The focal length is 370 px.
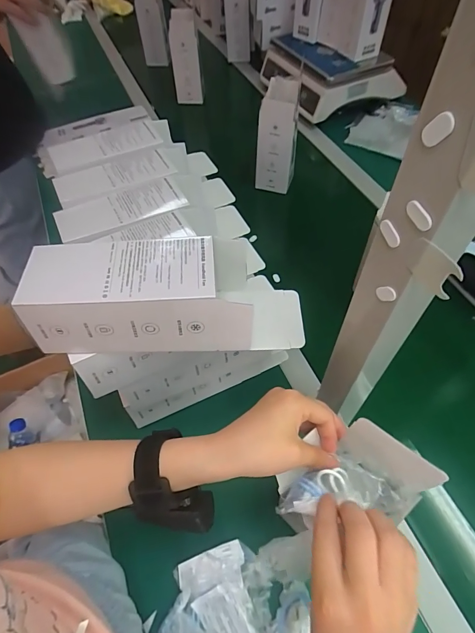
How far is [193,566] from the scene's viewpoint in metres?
0.410

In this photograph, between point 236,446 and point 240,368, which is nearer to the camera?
point 236,446

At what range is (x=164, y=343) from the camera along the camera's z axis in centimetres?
33.9

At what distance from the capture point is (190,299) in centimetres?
30.1

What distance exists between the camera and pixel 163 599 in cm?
41.2

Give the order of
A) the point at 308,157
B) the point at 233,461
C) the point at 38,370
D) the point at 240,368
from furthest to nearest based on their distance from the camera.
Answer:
the point at 38,370
the point at 308,157
the point at 240,368
the point at 233,461

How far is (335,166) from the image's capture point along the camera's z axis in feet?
3.350

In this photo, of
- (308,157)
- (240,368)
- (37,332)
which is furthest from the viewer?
(308,157)

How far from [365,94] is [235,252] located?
84.4 centimetres

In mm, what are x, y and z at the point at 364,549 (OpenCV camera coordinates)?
(79, 145, 228)

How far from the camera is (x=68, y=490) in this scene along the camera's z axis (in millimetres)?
291

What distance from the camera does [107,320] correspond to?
31.2cm

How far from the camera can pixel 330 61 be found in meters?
0.888

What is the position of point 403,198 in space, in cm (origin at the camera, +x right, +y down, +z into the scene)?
(9.1, -6.5, 20.1)

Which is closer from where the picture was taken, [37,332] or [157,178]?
[37,332]

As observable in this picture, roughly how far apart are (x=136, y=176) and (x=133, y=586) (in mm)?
518

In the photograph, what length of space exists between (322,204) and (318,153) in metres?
0.207

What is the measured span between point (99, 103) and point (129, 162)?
651 millimetres

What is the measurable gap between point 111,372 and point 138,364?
1.06 inches

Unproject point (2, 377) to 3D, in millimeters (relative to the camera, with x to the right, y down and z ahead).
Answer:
(-699, 181, 1090)

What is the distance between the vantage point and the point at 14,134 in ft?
2.884

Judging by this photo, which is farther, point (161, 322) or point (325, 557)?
point (161, 322)
